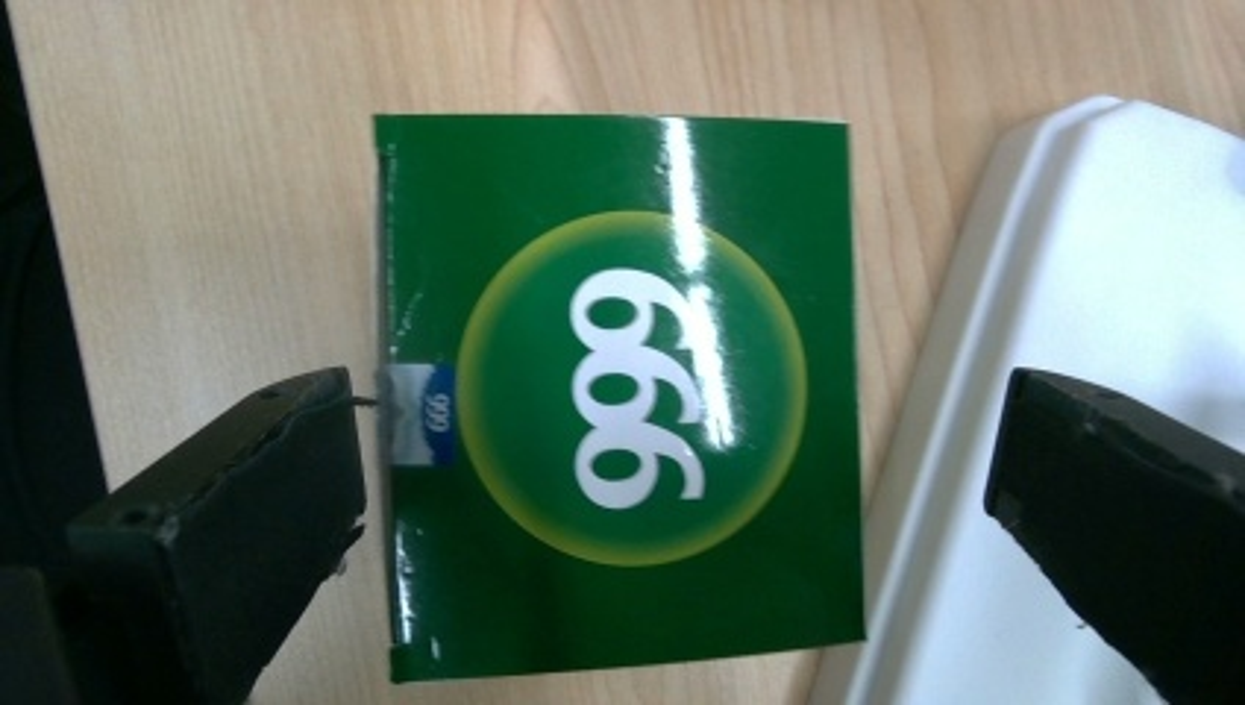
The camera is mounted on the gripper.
What's the camera's distance to the green box? Use metres.
Answer:
Looks like 0.097 m.
Would you mind estimating how wide the green box is? Use metres.
Answer:
About 0.072 m.
